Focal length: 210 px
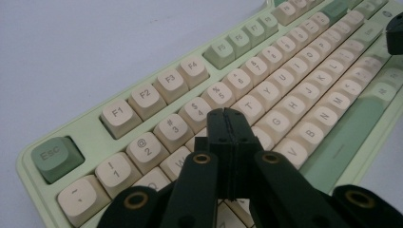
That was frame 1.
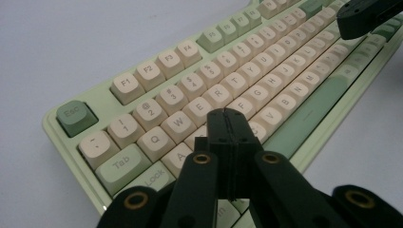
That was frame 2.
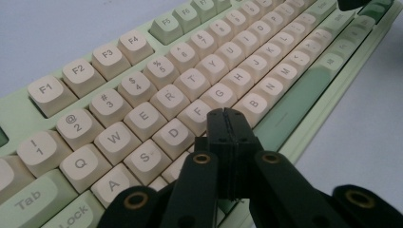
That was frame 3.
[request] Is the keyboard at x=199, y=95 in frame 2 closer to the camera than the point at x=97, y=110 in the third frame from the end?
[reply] No
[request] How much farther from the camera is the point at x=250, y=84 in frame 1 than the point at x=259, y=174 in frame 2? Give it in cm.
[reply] 7.9 centimeters
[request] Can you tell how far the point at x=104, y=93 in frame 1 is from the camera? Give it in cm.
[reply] 17.1 centimeters
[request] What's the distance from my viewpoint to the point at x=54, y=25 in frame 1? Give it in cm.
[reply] 21.4 centimeters
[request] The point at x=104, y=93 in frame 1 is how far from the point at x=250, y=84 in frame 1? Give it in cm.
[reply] 11.8 centimeters
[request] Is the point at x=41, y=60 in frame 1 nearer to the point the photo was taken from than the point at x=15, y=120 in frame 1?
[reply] No
